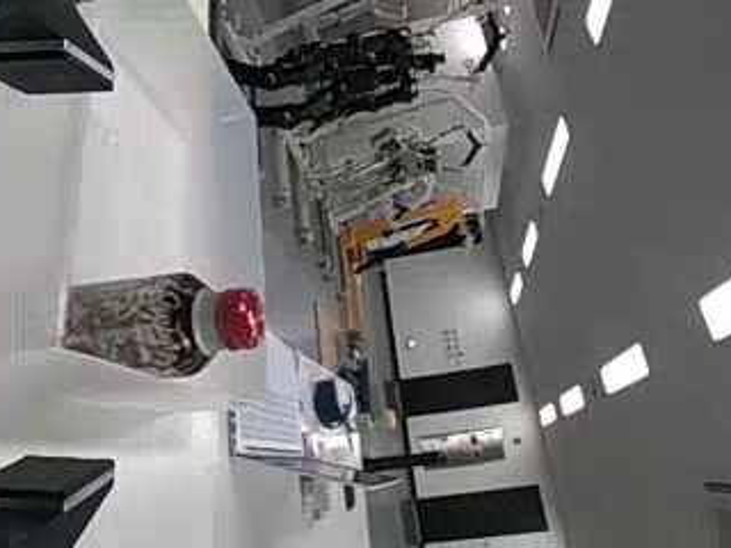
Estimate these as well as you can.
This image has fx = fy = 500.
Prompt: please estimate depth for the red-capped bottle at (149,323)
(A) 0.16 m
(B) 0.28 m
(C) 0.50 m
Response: B

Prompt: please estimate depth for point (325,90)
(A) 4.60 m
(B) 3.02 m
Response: B

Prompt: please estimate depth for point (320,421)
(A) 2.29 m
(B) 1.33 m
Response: B

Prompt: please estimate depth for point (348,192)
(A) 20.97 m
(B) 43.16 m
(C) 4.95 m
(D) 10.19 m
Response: C

